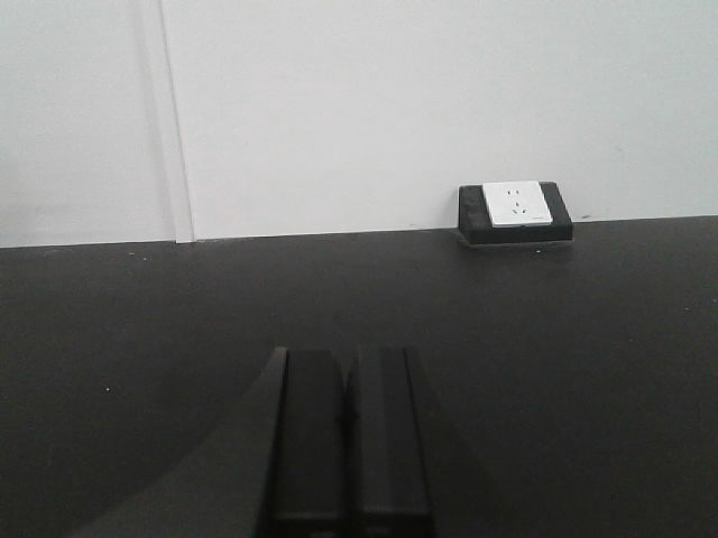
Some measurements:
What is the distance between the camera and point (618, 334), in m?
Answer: 0.523 m or so.
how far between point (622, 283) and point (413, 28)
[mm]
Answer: Roughly 430 mm.
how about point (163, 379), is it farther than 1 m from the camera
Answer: No
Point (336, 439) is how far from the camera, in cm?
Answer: It's roughly 9.0 cm from the lens.
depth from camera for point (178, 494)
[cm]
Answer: Somewhere near 7.0 cm.
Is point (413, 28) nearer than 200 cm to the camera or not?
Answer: Yes
